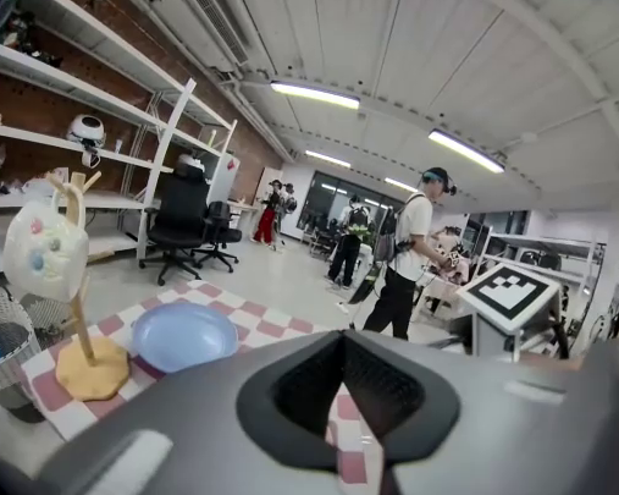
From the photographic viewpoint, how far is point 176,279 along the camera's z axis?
1.709 metres

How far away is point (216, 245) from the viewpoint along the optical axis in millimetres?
2394

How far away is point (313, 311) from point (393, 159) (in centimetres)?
378.6

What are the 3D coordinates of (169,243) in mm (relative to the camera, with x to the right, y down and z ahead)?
(-1271, -27, 1494)

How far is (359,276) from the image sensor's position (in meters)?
3.401

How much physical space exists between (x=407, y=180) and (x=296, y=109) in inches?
125.35

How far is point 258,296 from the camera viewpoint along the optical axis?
203.0cm

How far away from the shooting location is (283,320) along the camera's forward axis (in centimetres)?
62.2

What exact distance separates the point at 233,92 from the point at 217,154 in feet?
3.951

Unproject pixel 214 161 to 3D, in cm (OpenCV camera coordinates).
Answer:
(-145.3, -125.8, 250.8)

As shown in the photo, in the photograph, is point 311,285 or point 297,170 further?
point 297,170

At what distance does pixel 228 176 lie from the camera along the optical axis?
2885mm

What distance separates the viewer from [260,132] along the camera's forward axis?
4.025 m

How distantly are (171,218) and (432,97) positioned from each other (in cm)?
330.1

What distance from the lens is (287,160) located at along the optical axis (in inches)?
210.04

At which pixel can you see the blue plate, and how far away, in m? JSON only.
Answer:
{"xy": [183, 333], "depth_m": 0.416}

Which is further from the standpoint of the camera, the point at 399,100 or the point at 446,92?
the point at 399,100
